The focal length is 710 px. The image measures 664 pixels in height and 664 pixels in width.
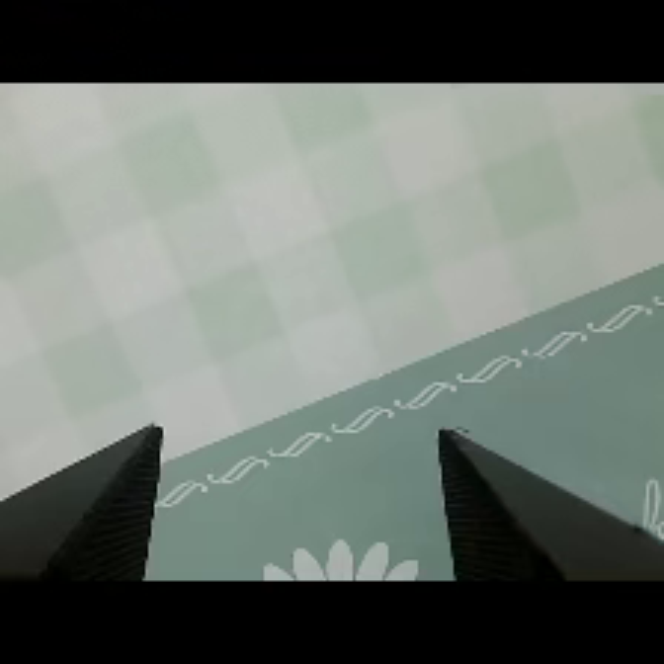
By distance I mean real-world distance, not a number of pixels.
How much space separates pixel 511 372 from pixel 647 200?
106 millimetres

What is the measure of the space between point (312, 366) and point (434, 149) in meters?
0.121

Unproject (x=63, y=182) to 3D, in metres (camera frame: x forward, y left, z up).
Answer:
(0.341, 0.118, 0.077)

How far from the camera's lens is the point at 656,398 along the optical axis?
14.35 inches

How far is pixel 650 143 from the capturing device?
340 millimetres

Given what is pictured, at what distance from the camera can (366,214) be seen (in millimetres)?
345

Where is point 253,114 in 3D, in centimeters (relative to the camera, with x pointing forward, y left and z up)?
(33.6, 2.6, 10.8)

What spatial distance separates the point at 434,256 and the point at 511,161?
0.189 feet

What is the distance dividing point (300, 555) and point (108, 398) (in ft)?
0.428

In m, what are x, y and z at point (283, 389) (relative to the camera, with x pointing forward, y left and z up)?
(0.361, 0.013, -0.024)

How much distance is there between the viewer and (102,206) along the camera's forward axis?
34.3 cm

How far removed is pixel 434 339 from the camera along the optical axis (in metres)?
0.357

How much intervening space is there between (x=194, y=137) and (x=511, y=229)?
0.159 m

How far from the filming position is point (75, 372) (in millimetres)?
358

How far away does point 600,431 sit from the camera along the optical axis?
1.206 ft

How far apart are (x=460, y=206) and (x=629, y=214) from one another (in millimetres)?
83

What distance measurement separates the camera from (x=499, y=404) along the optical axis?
0.364 metres

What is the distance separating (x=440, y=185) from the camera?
0.343m
